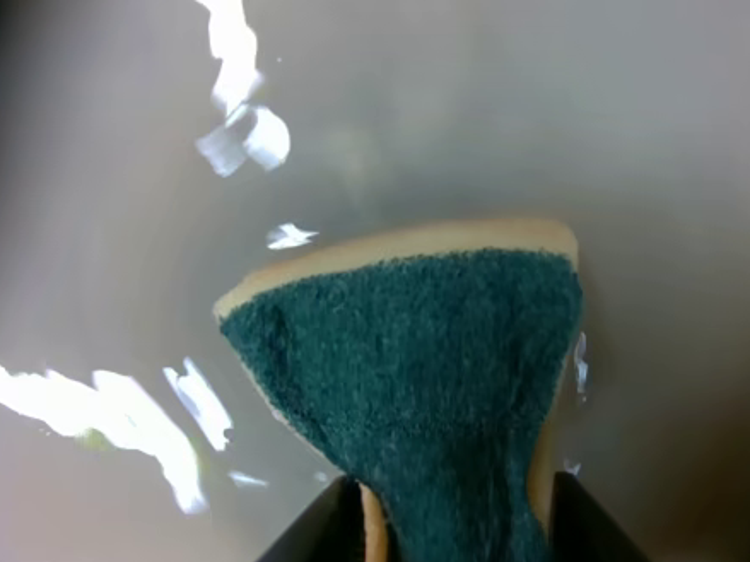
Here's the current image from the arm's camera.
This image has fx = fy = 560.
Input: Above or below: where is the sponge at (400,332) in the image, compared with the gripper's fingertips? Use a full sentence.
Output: In the image, the sponge at (400,332) is above the gripper's fingertips.
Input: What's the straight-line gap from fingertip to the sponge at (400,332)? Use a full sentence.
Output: Right now, the sponge at (400,332) is 3 cm from the gripper tips.
